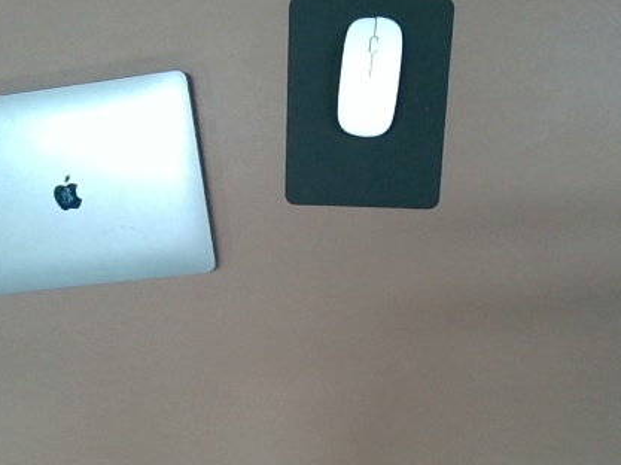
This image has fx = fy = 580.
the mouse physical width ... 0.06 metres
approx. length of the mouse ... 0.11 metres
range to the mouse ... 0.57 metres
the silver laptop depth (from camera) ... 0.62 metres
